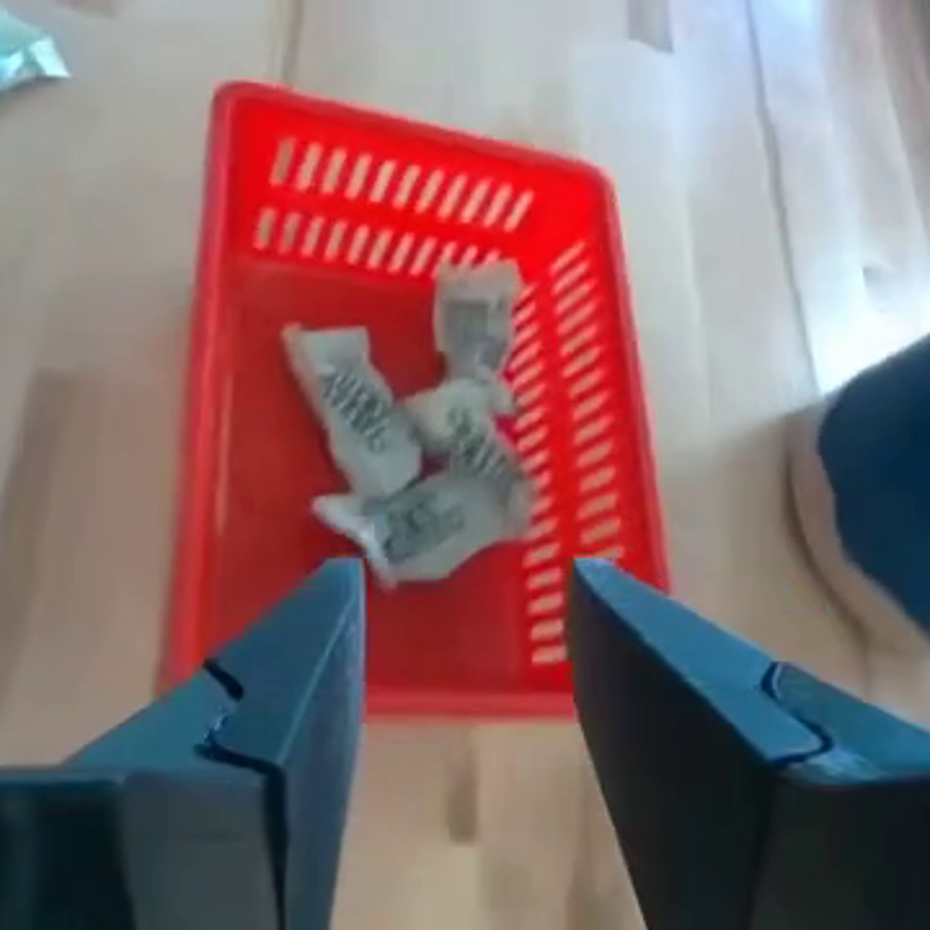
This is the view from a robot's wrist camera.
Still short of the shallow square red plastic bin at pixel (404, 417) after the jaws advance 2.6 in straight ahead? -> yes
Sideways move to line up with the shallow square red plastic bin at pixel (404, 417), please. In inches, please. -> left: 0.4 in
